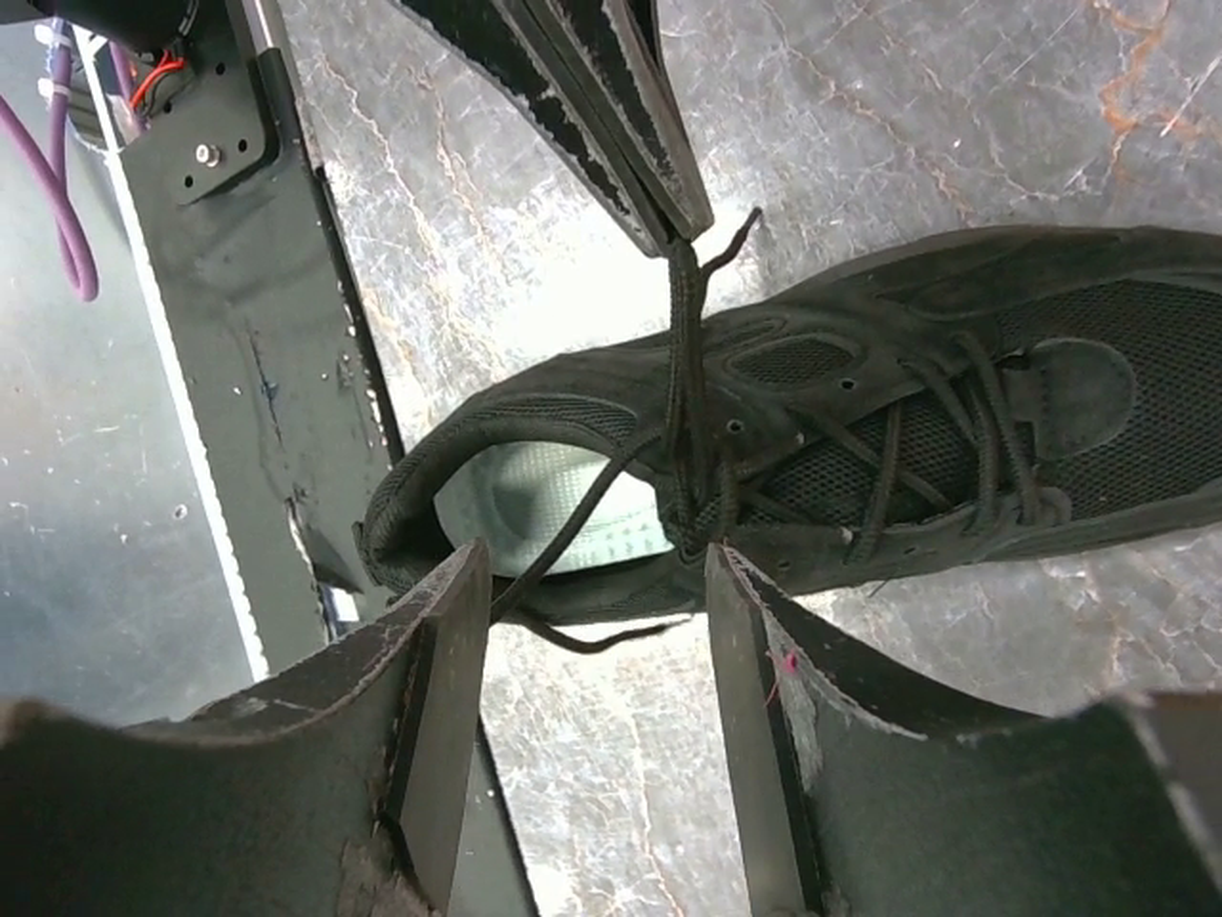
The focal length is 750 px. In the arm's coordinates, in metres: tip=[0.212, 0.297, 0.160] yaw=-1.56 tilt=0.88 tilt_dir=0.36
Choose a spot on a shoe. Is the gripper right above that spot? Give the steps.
Shoe: pixel (974, 396)
Spot straight below the gripper: (667, 531)
Gap right in the image ~ 0.072 m
Gap up in the image ~ 0.033 m
Image right, in the arm's axes = (cos(yaw), sin(yaw)) = (cos(-1.56), sin(-1.56)) = (0.011, -1.000)
Image up, in the arm's axes = (-sin(yaw), cos(yaw)) = (1.000, 0.011)
Move = gap right * image right + gap up * image up = 0.072 * (0.011, -1.000) + 0.033 * (1.000, 0.011) = (0.034, -0.072) m
New position = tip + move = (0.212, 0.297) + (0.034, -0.072) = (0.246, 0.225) m
Length of the move = sqrt(0.034**2 + (-0.072)**2) = 0.080 m
Lined up (within 0.02 m)? 0.080 >= 0.02, so no
